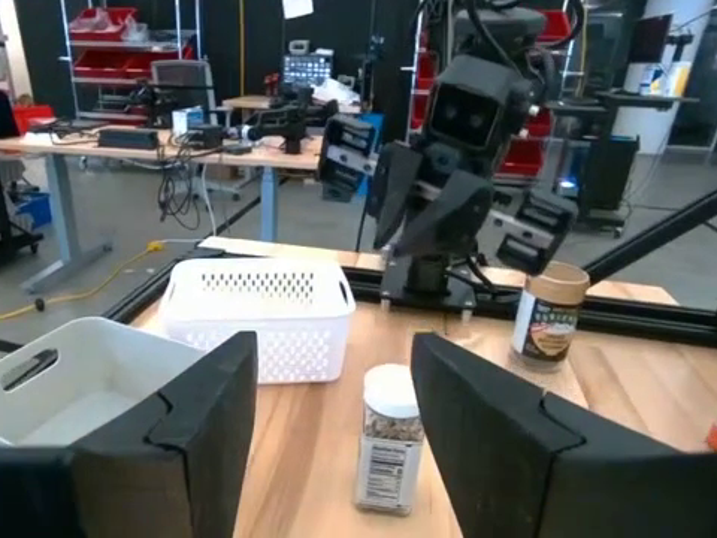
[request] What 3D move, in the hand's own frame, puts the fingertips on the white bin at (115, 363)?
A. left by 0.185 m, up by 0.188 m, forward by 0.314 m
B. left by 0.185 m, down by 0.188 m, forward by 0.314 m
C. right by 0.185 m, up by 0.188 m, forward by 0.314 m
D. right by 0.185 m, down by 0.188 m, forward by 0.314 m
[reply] B
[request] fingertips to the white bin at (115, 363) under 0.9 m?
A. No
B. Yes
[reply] B
